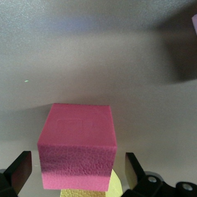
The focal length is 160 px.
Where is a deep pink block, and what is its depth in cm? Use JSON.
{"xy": [77, 142], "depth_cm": 12.2}
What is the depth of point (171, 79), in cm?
15.6
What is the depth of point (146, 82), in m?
0.157
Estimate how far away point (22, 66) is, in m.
0.150
